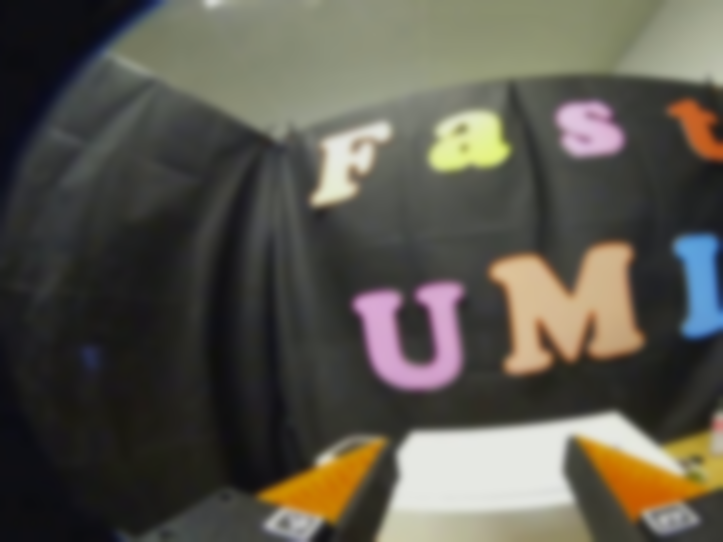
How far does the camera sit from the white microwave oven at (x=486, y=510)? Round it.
Roughly 25 cm.
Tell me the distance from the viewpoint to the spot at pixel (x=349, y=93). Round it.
130 cm or so.
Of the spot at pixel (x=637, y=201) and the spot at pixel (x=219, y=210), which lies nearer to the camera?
The spot at pixel (x=637, y=201) is nearer the lens.
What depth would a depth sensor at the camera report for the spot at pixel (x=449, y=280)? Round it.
I'd estimate 77 cm.
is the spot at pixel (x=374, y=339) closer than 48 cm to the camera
No
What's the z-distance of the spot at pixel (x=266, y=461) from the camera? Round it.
Approximately 83 cm.
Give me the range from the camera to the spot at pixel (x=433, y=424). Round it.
Around 73 cm.
